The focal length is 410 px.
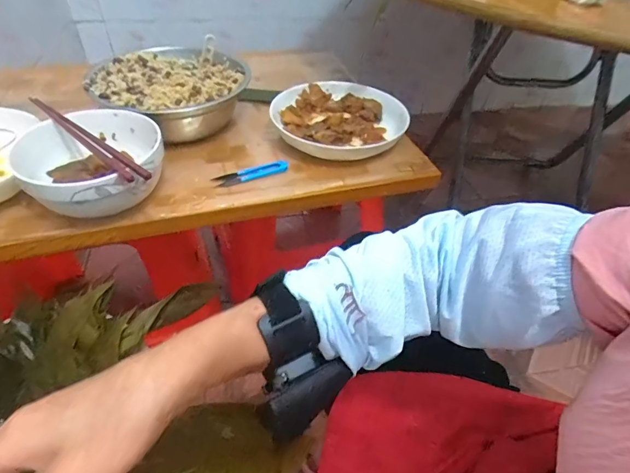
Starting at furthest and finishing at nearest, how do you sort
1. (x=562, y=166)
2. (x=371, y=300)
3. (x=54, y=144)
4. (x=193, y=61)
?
(x=562, y=166) > (x=193, y=61) > (x=54, y=144) > (x=371, y=300)

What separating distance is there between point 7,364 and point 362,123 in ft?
1.93

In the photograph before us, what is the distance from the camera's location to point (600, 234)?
22.9 cm

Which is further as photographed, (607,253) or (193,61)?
(193,61)

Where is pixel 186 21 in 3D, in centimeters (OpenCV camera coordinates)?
(-49.6, -83.1, 156.8)

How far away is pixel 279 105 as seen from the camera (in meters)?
0.64

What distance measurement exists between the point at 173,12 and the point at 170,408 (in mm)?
1672

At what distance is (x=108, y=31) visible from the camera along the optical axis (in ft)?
4.83

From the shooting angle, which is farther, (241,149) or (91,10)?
(91,10)

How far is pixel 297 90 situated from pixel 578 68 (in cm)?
91.3

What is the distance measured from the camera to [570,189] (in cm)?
150.5

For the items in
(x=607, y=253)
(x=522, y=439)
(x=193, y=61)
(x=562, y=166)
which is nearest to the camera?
(x=607, y=253)

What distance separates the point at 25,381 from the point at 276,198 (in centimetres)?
39.6

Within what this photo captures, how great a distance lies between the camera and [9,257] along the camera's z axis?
1.447 feet

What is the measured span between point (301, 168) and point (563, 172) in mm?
1229

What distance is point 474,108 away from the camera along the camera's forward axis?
204.0cm

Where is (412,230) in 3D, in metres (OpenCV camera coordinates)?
(0.076, -0.005, 0.315)

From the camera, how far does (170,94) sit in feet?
1.76

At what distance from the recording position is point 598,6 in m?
0.48

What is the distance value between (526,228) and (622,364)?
9.1 centimetres

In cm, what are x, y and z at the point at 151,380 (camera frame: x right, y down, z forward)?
(-8.7, 7.7, 21.7)

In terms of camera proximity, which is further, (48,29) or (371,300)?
(48,29)

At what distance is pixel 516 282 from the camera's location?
0.26m
